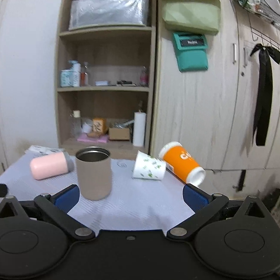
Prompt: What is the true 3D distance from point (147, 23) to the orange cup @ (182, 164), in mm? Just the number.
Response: 656

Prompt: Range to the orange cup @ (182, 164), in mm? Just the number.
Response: 416

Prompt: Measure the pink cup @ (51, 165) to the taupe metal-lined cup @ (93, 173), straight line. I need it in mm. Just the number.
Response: 157

